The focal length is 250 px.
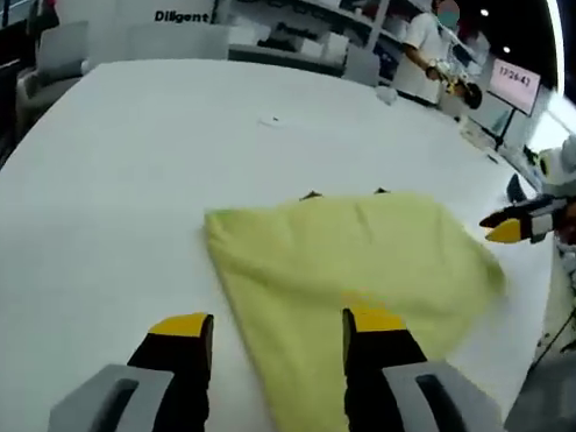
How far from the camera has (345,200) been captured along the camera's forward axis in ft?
0.960

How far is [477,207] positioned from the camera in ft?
1.413

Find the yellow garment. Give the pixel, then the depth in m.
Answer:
[354,273], 0.221 m

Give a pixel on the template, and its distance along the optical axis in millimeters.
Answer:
(310,197), 283 millimeters

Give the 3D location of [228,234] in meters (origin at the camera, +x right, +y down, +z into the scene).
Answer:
(-0.052, 0.016, 0.211)

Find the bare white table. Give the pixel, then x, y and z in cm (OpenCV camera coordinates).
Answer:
(126,155), at (-20.6, -7.5, 26.0)

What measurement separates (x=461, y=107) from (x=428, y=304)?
2252 millimetres

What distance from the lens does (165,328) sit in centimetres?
8.3

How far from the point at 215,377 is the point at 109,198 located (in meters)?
0.199

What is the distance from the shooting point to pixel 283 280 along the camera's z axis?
194 mm

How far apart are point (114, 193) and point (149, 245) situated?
0.083 m

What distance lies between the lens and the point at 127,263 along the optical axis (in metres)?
0.167

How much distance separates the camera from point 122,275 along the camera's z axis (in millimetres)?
159

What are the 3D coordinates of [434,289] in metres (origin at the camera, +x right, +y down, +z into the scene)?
(0.163, 0.083, 0.230)

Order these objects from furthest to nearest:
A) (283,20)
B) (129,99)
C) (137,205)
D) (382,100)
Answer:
(283,20) → (382,100) → (129,99) → (137,205)

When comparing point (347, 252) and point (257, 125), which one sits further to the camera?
point (257, 125)

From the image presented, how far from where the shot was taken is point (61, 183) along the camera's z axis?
0.194m

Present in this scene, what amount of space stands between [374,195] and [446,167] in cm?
38.4

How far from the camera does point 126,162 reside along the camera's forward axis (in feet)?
0.822

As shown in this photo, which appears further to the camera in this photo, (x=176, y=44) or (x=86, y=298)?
(x=176, y=44)
